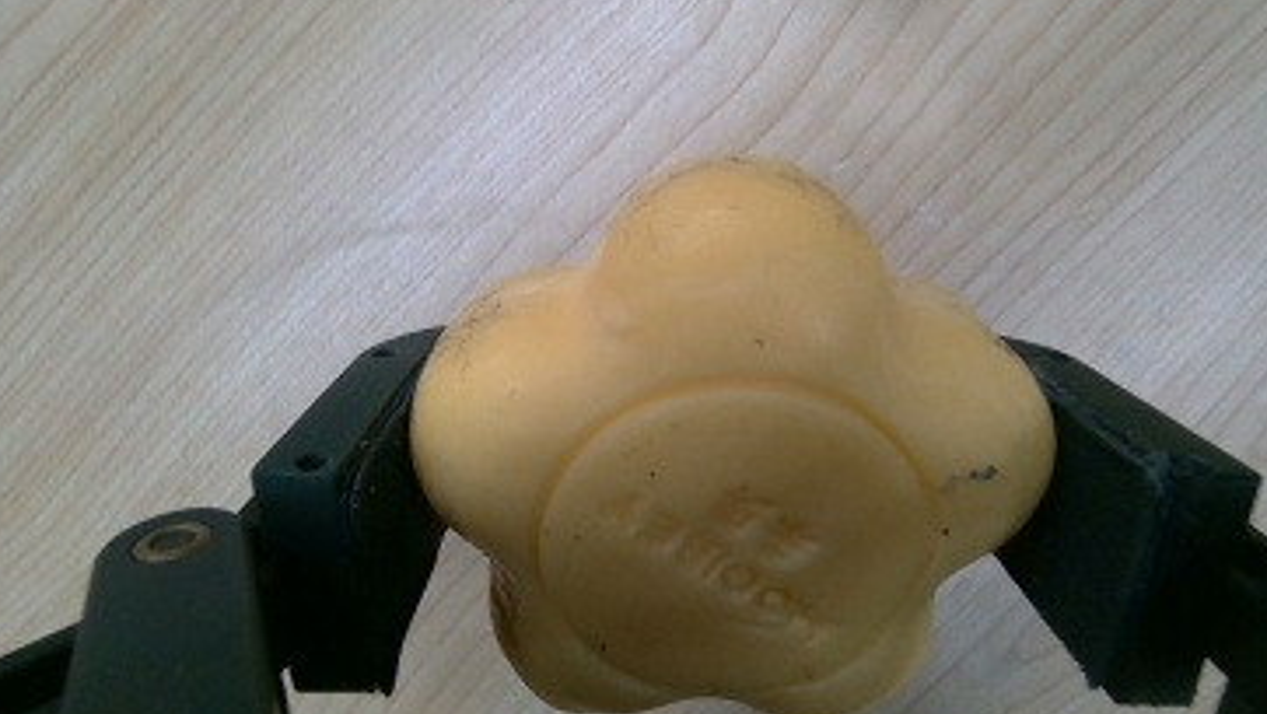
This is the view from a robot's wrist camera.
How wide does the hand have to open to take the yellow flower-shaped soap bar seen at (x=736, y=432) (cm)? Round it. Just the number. 5
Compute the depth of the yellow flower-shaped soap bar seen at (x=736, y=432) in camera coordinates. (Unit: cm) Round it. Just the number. 6
